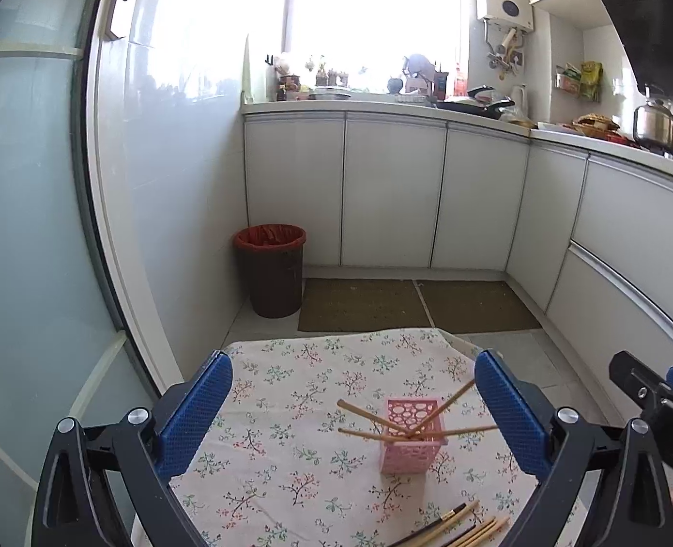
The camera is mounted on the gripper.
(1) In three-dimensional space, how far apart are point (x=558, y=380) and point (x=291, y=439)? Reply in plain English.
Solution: Somewhere around 91.6 cm.
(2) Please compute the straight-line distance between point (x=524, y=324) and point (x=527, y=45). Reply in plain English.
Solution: My estimate is 165.6 cm.
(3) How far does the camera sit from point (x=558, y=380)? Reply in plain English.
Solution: Depth: 77.6 cm.
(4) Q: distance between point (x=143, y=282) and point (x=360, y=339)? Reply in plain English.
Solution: Around 42.4 cm, point to point.
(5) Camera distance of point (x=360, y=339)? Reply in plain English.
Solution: Point (x=360, y=339) sits about 60.5 cm away.
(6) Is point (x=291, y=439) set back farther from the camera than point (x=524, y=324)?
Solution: No
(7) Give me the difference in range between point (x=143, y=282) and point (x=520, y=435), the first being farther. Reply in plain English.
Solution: The gap is 30.9 cm.
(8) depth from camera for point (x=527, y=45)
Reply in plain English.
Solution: About 113.0 cm from the camera.
